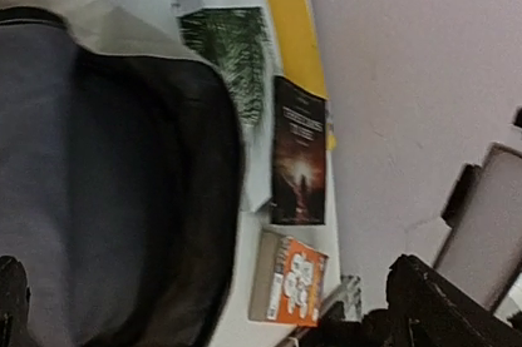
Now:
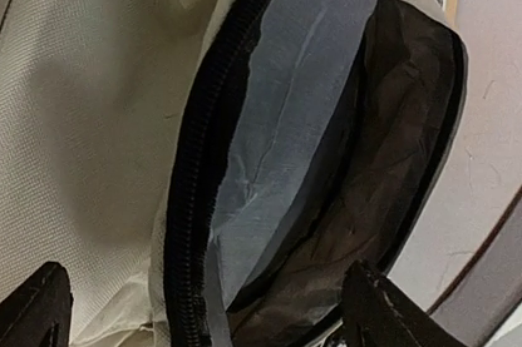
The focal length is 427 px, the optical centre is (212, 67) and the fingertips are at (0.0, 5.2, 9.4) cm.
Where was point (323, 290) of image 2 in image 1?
[182, 314]
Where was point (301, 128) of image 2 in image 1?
[2, 202]
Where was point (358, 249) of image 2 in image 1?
[204, 270]
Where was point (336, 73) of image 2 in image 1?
[32, 151]
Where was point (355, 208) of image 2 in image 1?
[192, 236]
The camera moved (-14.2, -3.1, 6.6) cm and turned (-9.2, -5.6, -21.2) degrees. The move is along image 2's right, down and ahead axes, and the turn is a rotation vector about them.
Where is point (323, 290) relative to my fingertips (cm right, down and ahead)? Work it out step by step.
In image 1: (182, 314)
Lens distortion: too large to triangulate
Depth ~ 29.6 cm
Right of the camera ~ 8.7 cm
Down from the camera ~ 17.4 cm
From the fingertips = (right, down, depth) - fingertips = (8.7, 17.4, 29.6) - (0.0, 5.2, 9.4) = (8.7, 12.2, 20.2) cm
Would the fingertips close on that exact spot? no
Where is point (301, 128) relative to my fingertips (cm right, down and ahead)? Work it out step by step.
In image 1: (2, 202)
Lens distortion: too large to triangulate
Depth ~ 17.1 cm
Right of the camera = (x - centre x) * depth / focal length = (301 - 212) * 17.1 / 427 = 3.6 cm
Down from the camera = (y - centre y) * depth / focal length = (128 - 67) * 17.1 / 427 = 2.4 cm
From the fingertips = (right, down, depth) - fingertips = (3.6, 2.4, 17.1) - (0.0, 5.2, 9.4) = (3.6, -2.8, 7.7) cm
Would the fingertips close on that exact spot? no
